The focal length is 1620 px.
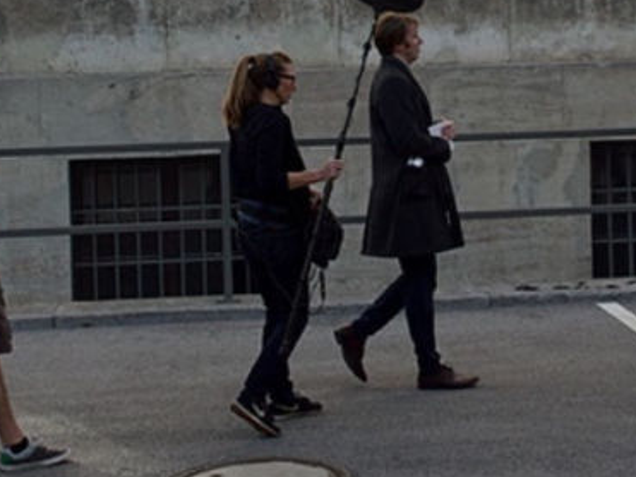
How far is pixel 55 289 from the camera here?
44.7 feet

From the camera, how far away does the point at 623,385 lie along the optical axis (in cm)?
828

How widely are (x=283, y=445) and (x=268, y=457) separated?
0.21 m

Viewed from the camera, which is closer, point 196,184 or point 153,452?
point 153,452

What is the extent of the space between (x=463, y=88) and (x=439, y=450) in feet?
23.3

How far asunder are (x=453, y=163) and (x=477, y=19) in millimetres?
1301

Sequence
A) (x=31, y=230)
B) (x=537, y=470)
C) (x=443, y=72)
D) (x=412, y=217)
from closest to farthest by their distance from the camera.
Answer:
(x=537, y=470), (x=412, y=217), (x=31, y=230), (x=443, y=72)

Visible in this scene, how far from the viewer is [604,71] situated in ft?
45.1

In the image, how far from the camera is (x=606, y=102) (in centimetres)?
1375

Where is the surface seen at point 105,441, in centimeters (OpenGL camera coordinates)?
(-96, -93, -753)

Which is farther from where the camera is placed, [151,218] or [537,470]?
[151,218]

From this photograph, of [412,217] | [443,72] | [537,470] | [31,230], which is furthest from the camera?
[443,72]

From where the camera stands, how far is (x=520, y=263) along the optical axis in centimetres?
1371

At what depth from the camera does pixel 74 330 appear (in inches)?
422

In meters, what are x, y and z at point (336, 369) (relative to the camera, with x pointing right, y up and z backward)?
(0.11, -0.73, -9.05)

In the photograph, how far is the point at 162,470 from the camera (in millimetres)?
6941

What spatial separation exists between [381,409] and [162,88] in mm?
6332

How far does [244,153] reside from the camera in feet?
24.4

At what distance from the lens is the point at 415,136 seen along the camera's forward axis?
7.76 m

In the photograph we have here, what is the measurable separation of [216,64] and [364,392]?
19.9ft

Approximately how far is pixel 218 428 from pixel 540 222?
648 centimetres

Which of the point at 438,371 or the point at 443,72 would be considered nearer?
the point at 438,371

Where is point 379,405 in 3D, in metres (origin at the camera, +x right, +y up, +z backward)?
(0.31, -0.82, -7.99)
